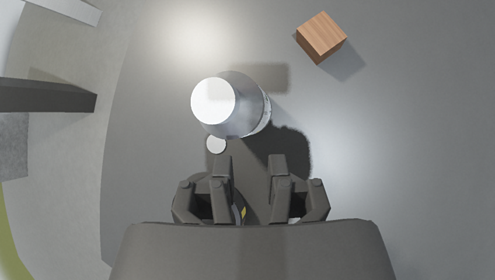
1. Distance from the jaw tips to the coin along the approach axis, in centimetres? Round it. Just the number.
11
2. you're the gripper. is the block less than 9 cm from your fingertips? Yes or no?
No
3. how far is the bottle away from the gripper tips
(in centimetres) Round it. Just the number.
4
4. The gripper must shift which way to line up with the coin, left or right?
left
